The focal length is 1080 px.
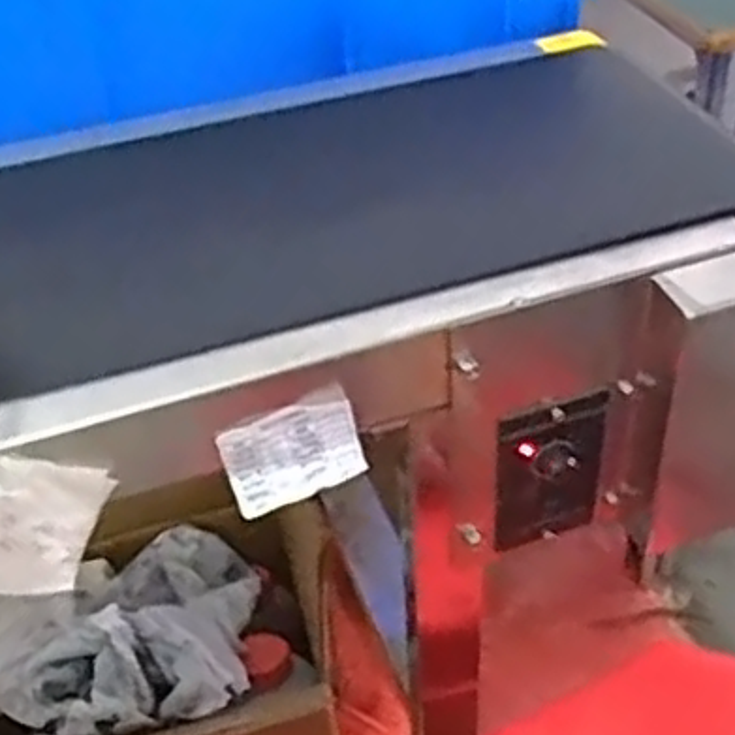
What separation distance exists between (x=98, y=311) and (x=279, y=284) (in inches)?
4.38

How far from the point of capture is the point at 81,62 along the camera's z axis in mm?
733

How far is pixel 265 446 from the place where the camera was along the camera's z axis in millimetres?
477

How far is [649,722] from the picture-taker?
611 millimetres

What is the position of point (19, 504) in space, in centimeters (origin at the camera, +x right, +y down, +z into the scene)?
(-14.3, 5.7, 44.8)

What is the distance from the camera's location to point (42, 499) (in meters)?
0.453

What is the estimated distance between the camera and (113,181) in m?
0.640

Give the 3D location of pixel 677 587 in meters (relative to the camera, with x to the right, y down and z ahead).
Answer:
(0.372, 0.263, 1.281)

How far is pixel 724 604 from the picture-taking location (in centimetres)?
128.3

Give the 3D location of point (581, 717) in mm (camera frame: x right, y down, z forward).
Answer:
(124, 203, 621)

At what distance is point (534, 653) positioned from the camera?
3.870 ft

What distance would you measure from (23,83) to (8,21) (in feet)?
0.133

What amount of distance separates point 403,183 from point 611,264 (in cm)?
22.4

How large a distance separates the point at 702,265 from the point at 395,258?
0.821ft

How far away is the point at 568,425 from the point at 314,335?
150 millimetres

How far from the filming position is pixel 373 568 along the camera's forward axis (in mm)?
756

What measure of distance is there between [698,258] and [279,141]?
0.280 m

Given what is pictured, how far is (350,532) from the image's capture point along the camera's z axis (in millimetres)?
786
